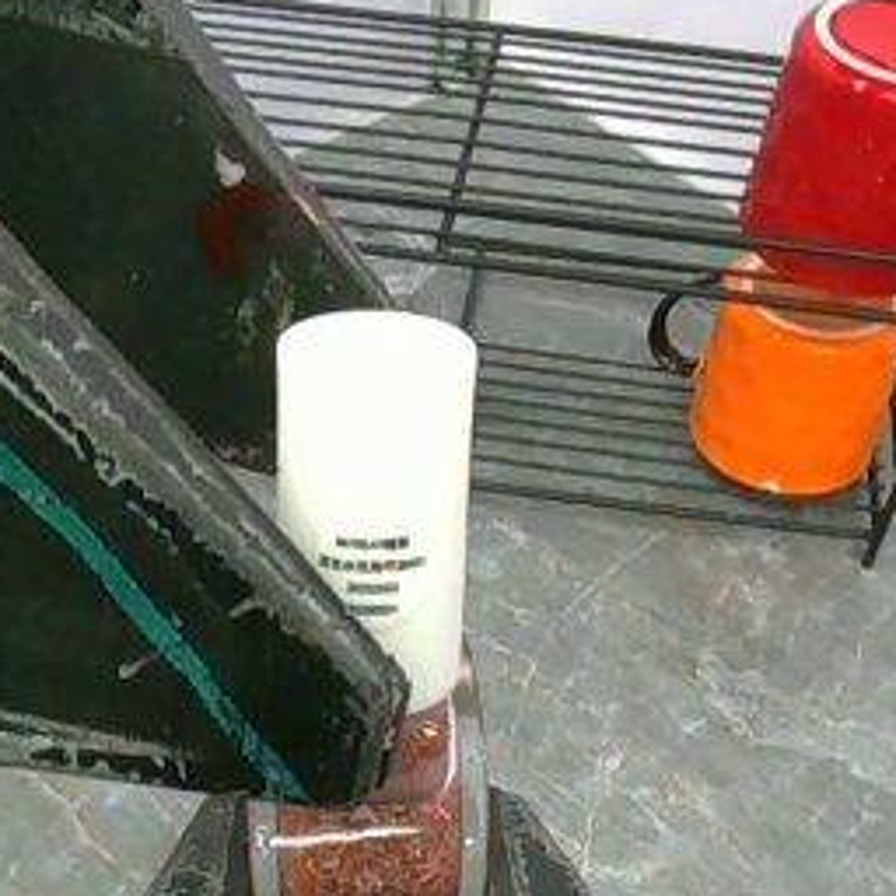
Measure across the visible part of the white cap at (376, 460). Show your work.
Actual size ≈ 2.6 cm
Edges: (376, 313), (376, 638)
Size in pixels = 638 − 313 = 325 px
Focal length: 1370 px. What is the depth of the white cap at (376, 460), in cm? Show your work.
Distance from the camera = focal length × actual size ÷ size in pixels = 1370 × 2.6 ÷ 325 = 11.0 cm
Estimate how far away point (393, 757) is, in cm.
11.2
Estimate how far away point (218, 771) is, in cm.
10.6
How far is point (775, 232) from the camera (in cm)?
54.2
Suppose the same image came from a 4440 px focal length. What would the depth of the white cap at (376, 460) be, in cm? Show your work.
Distance from the camera = focal length × actual size ÷ size in pixels = 4440 × 2.6 ÷ 325 = 35.5 cm
